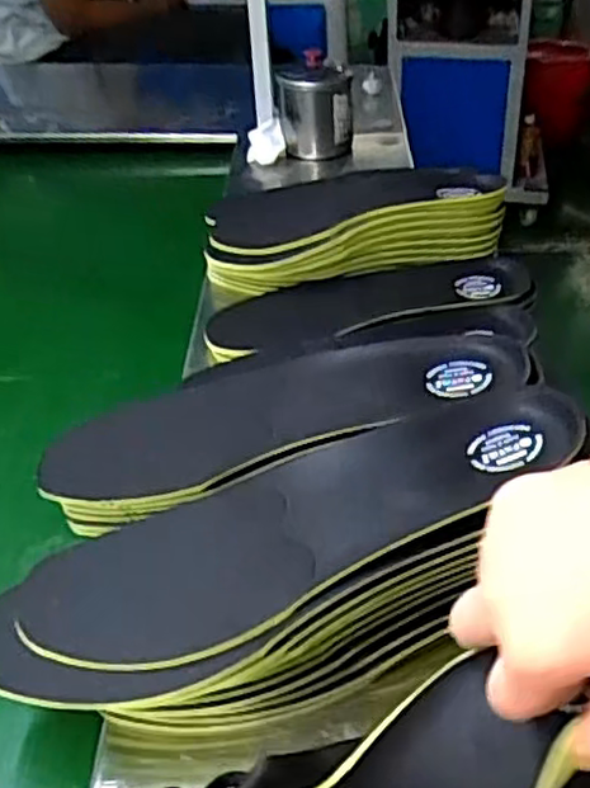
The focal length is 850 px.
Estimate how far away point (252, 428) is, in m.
0.535
